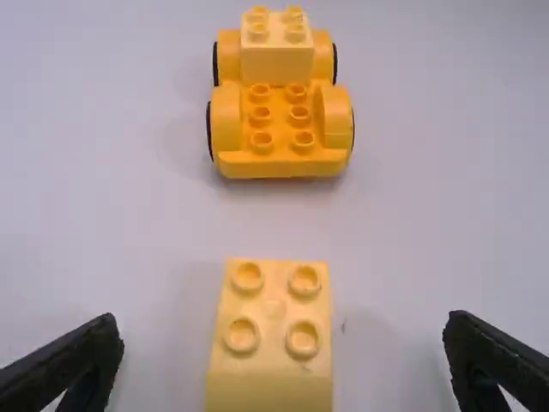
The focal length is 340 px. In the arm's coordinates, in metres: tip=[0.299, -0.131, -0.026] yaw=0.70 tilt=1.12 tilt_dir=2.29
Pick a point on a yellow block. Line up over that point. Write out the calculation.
Yellow block: at (272, 334)
Where the gripper would land: (283, 330)
Error right in the picture ≈ -0.003 m
Error up in the picture ≈ -0.003 m
Picture right, in the arm's axes = (cos(yaw), sin(yaw)) = (cos(0.70), sin(0.70)) = (0.765, 0.644)
Picture up, in the arm's axes = (-sin(yaw), cos(yaw)) = (-0.644, 0.765)
Move = error right × picture right + error up × picture up = -0.003 × (0.765, 0.644) + (-0.003) × (-0.644, 0.765) = (0.000, -0.004) m
New position = tip + move = (0.299, -0.131) + (0.000, -0.004) = (0.299, -0.135) m
Length of the move = √(0.000² + (-0.004)²) = 0.004 m
Lined up before moving (within 0.02 m)? 0.004 < 0.02, so yes
